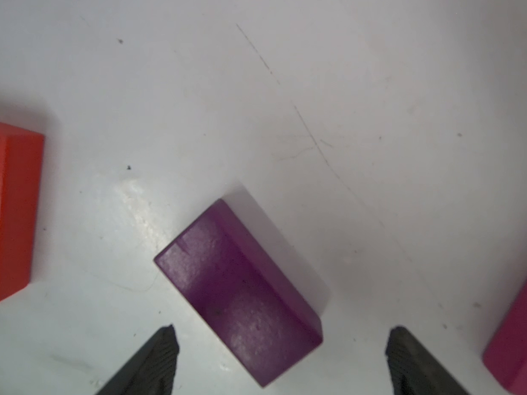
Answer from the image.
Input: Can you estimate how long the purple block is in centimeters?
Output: Approximately 5.8 centimetres
